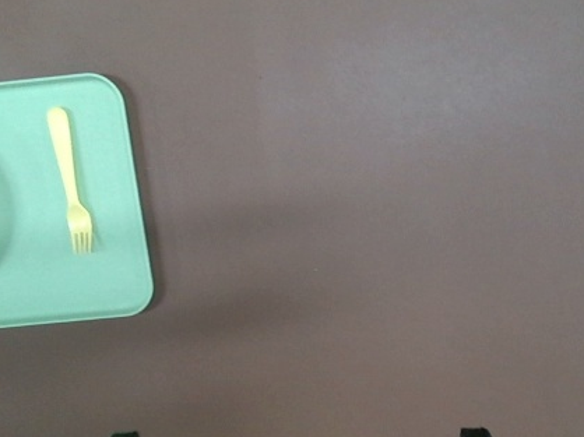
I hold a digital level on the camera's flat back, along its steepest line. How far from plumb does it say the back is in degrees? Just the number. 80
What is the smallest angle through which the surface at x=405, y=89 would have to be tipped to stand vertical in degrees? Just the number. 90
